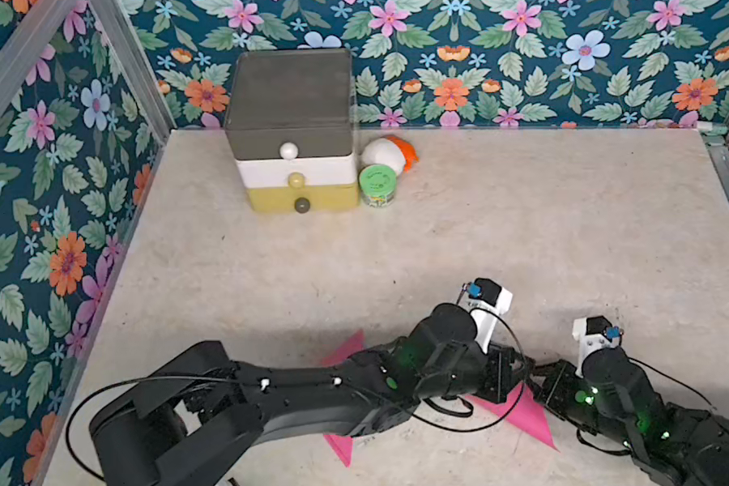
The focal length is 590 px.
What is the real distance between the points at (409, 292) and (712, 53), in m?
0.731
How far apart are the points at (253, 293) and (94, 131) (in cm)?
39.6
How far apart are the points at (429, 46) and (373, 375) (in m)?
0.664
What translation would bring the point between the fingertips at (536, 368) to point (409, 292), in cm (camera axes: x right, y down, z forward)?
-17.6, -6.8, 18.7
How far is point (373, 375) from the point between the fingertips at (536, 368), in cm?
26.8
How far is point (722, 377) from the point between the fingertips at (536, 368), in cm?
32.7
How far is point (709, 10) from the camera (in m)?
1.055
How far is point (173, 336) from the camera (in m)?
0.950
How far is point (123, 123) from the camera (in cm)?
112.1
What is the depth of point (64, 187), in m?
0.950
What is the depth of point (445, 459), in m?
0.825
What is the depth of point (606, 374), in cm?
67.7
